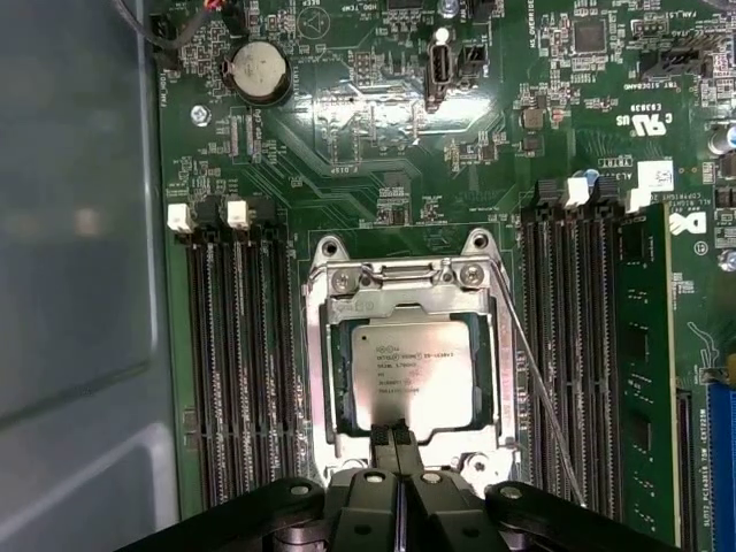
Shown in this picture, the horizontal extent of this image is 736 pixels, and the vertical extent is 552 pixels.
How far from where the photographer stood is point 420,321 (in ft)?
0.535

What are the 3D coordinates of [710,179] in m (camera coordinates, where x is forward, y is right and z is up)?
(0.167, 0.128, 0.039)

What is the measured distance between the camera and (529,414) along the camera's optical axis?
0.553 ft

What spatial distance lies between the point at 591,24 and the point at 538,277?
96 millimetres

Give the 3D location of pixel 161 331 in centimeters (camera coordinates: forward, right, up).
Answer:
(16.7, -7.5, -1.7)

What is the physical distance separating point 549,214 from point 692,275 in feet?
0.210

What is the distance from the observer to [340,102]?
0.556 ft

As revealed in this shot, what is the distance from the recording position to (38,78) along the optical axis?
11.5cm

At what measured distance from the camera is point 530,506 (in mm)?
101

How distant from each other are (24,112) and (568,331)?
177mm

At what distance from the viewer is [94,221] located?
5.31 inches

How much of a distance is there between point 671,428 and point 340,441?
106mm

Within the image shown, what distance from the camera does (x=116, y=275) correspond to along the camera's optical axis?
144 millimetres

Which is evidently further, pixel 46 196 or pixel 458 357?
pixel 458 357

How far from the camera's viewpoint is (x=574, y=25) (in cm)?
16.7

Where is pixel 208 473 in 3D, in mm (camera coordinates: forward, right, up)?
(170, -59, -71)

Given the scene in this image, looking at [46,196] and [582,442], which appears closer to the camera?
[46,196]

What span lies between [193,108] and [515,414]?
166mm

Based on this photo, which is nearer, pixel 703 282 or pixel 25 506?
pixel 25 506

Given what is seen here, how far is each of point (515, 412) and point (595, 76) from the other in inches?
5.05

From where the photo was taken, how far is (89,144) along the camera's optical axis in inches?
5.27
